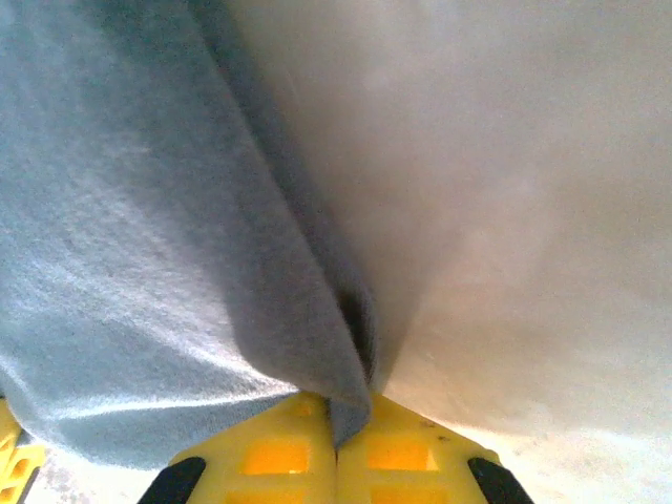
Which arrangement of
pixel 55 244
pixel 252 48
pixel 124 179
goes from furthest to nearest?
pixel 55 244 > pixel 124 179 > pixel 252 48

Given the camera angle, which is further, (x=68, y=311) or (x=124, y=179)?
(x=68, y=311)

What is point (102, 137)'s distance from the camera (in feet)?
0.262

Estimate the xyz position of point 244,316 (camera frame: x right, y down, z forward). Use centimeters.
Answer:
(-2.0, 1.3, 9.0)

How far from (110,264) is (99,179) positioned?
0.023 m

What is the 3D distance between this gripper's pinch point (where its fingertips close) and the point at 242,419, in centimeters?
3.5

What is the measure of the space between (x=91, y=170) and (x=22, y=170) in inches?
0.87

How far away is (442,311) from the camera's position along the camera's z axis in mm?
73

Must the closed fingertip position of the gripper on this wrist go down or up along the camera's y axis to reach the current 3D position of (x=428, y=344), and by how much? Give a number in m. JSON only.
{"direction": "up", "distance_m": 0.018}

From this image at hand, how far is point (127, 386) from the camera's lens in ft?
0.419

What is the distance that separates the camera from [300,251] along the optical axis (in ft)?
0.251

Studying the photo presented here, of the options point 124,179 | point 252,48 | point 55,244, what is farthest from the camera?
point 55,244

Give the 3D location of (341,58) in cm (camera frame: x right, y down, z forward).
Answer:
(0.1, -2.7, 5.6)

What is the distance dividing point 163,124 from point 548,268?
0.068 metres

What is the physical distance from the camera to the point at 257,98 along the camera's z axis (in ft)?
0.215

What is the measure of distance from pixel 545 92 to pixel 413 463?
6.1cm

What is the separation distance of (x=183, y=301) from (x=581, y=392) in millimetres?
82

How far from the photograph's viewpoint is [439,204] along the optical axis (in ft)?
0.204

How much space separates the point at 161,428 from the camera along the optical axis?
140mm

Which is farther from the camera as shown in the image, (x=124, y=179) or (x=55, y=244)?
(x=55, y=244)

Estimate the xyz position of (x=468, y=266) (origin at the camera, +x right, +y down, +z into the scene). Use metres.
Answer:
(0.021, 0.002, 0.066)

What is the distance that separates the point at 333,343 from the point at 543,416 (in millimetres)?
42

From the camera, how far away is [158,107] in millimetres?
72

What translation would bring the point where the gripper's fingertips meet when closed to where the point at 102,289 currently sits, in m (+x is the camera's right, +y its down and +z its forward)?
(-0.061, -0.027, 0.012)

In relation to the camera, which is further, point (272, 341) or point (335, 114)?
point (272, 341)

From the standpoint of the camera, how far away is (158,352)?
111 mm

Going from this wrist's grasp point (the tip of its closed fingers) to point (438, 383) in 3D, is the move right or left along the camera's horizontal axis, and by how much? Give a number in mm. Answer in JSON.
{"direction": "right", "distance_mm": 20}
